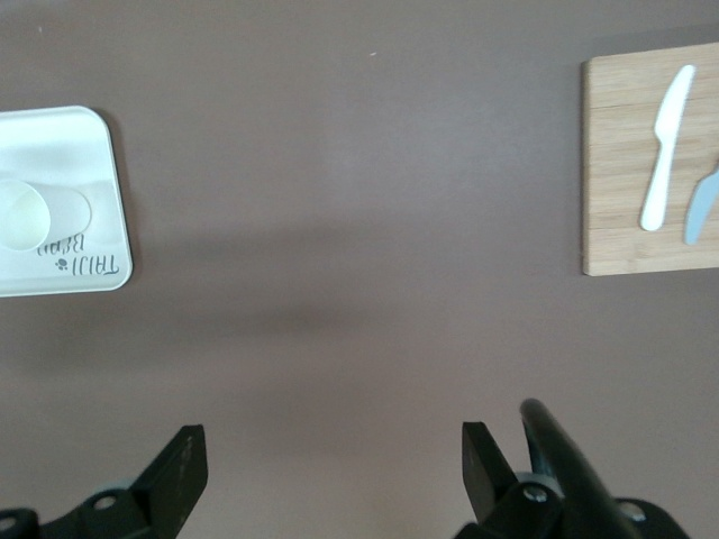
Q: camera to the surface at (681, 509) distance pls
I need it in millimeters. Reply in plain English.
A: The surface at (681, 509) appears at a camera distance of 566 millimeters.
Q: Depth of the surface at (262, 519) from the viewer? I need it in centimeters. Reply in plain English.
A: Along the camera's viewing axis, the surface at (262, 519) is 60.5 centimeters out.
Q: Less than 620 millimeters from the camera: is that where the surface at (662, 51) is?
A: yes
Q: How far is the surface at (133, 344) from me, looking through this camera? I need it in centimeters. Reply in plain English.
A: The range from the camera to the surface at (133, 344) is 56.5 centimeters.
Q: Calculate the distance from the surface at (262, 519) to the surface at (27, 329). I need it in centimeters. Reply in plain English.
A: Measured point to point, the surface at (262, 519) and the surface at (27, 329) are 40.8 centimeters apart.
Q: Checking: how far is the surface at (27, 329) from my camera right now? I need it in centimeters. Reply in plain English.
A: The surface at (27, 329) appears at a camera distance of 56.9 centimeters.
